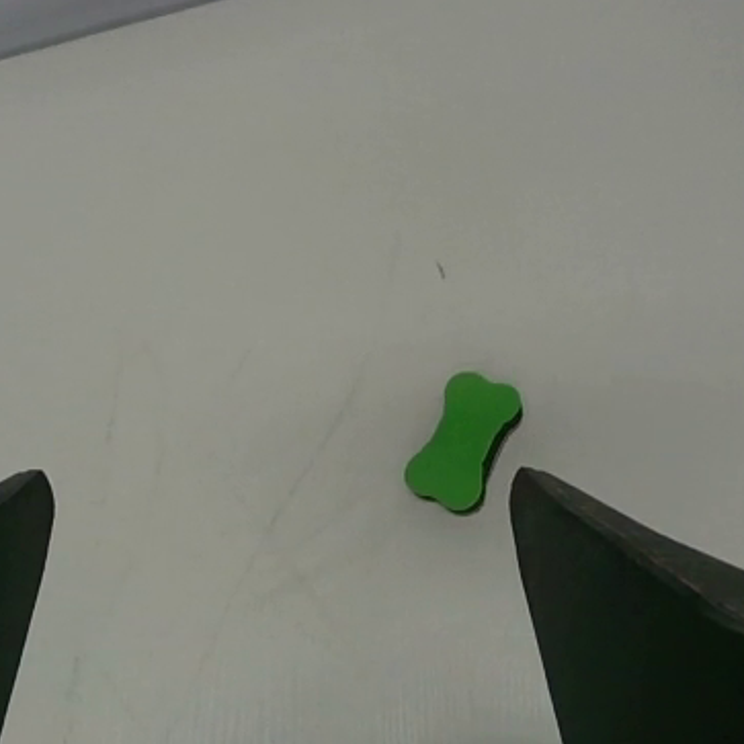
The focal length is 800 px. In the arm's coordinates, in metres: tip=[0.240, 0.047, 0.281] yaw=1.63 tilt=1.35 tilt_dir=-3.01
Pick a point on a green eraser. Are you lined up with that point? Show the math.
Green eraser: pixel (449, 470)
Where the gripper would land, going straight down: (468, 670)
Offset right in the picture ≈ 0.002 m
Offset up in the picture ≈ 0.096 m
Picture right, in the arm's axes = (cos(yaw), sin(yaw)) = (cos(1.63), sin(1.63)) = (-0.059, 0.998)
Picture up, in the arm's axes = (-sin(yaw), cos(yaw)) = (-0.998, -0.059)
Move = offset right × picture right + offset up × picture up = 0.002 × (-0.059, 0.998) + 0.096 × (-0.998, -0.059) = (-0.096, -0.004) m
New position = tip + move = (0.240, 0.047) + (-0.096, -0.004) = (0.144, 0.043) m
Distance to move = √((-0.096)² + (-0.004)²) = 0.096 m
Lined up (within 0.02 m)? 0.096 ≥ 0.02, so no
